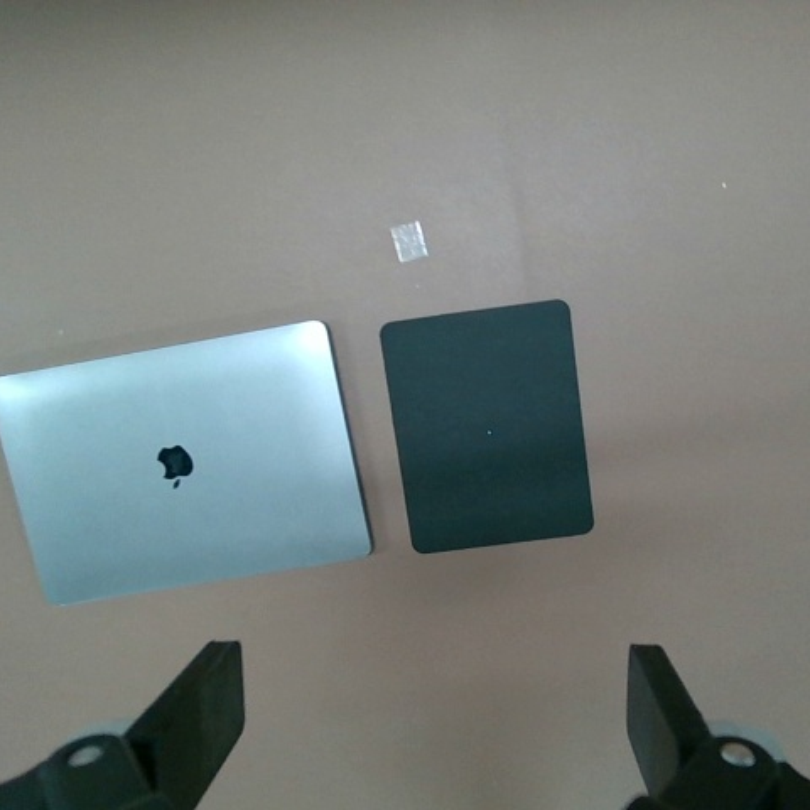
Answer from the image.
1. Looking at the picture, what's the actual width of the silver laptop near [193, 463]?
about 20.8 centimeters
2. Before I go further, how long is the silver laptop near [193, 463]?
about 30.3 centimeters
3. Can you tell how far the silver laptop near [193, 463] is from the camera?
about 56.8 centimeters
